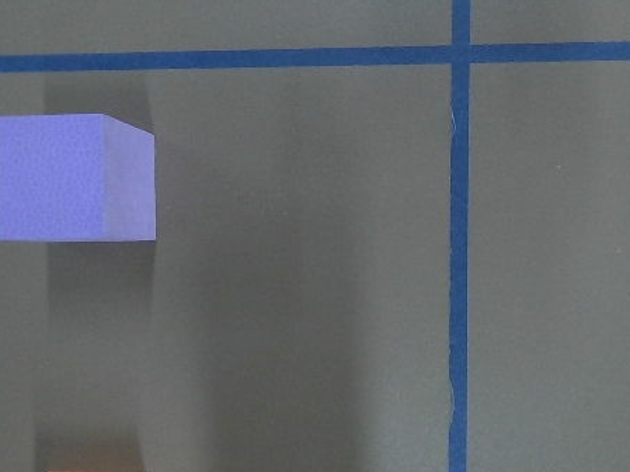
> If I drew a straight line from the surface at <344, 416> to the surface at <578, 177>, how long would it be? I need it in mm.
187mm
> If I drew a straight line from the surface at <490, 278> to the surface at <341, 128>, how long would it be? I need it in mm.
119mm
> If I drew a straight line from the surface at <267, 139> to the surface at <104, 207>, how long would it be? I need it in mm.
98mm
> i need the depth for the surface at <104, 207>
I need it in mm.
326mm
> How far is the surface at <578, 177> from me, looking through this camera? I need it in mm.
346mm
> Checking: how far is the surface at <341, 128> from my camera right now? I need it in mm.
367mm
